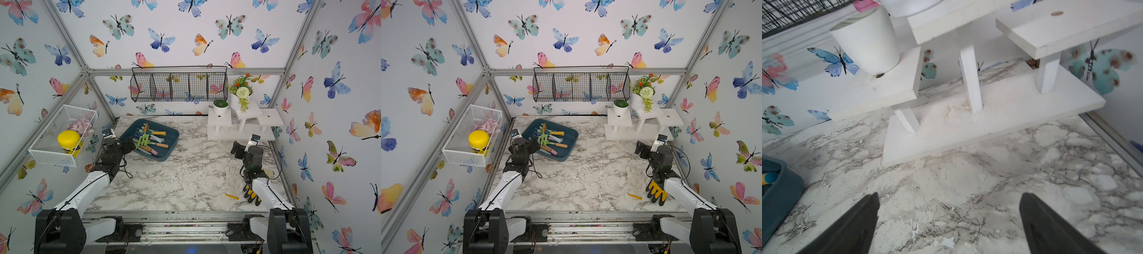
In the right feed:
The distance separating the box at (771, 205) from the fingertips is 418 millimetres.
